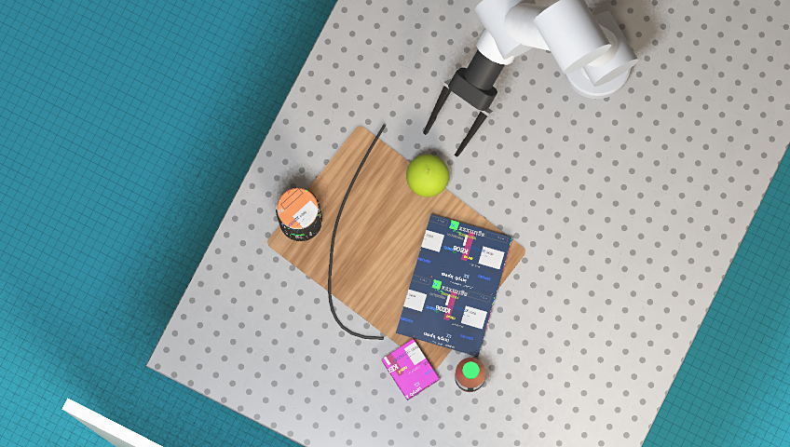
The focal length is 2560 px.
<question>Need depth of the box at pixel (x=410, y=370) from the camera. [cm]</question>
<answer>Seen from the camera, the box at pixel (x=410, y=370) lies at a depth of 472cm.</answer>
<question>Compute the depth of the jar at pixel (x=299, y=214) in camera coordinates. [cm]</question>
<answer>The range from the camera to the jar at pixel (x=299, y=214) is 466cm.</answer>
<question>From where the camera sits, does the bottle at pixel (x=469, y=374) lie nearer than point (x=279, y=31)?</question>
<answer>yes</answer>
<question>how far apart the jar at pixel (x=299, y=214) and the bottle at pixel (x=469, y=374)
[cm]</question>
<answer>The vector from the jar at pixel (x=299, y=214) to the bottle at pixel (x=469, y=374) has a length of 42cm.</answer>
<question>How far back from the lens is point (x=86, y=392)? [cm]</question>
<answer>From the viewpoint of this photo, point (x=86, y=392) is 565cm away.</answer>
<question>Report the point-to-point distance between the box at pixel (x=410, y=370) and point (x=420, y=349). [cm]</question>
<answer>The estimated distance from point (x=420, y=349) to the box at pixel (x=410, y=370) is 5cm.</answer>
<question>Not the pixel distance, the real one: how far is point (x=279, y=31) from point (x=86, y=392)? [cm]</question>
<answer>A straight line from point (x=279, y=31) to point (x=86, y=392) would be 92cm long.</answer>
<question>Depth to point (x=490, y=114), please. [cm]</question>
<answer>Point (x=490, y=114) lies at roughly 466cm from the camera.</answer>
